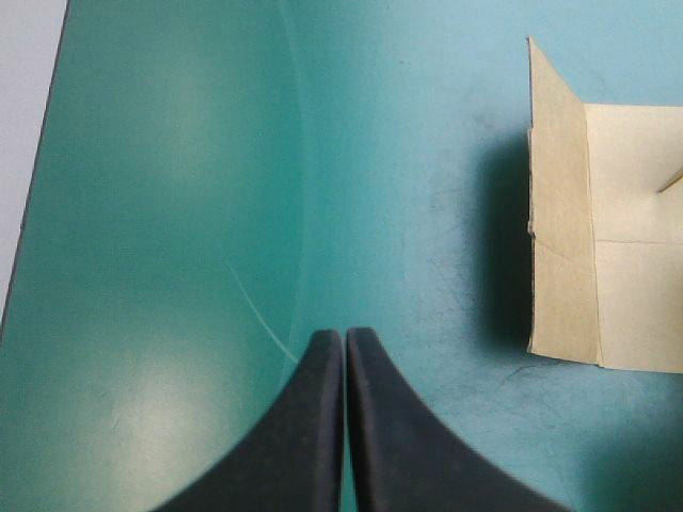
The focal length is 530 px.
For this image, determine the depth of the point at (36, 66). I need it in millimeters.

about 405 millimeters

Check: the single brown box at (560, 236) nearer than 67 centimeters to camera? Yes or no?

yes

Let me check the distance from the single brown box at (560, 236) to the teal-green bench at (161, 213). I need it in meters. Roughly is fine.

about 0.26 meters

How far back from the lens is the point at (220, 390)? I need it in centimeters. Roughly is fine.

about 34 centimeters

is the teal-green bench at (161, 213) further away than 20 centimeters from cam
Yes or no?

yes

